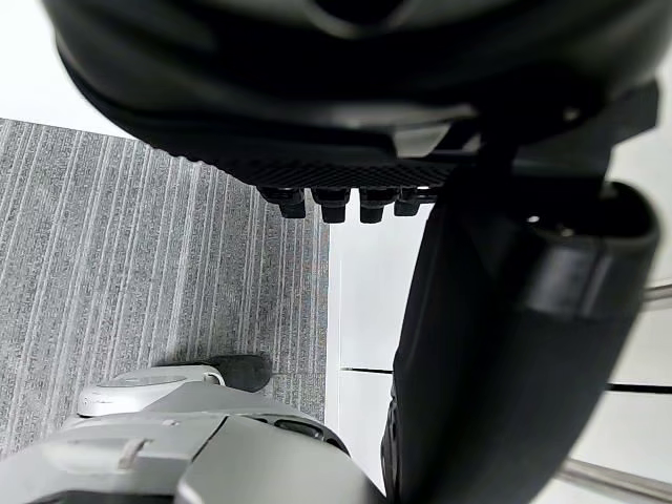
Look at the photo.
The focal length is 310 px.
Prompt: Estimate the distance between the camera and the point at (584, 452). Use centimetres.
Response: around 14.7 cm

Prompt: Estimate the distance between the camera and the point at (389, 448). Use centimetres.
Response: around 7.6 cm

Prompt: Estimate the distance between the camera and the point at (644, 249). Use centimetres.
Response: around 4.6 cm

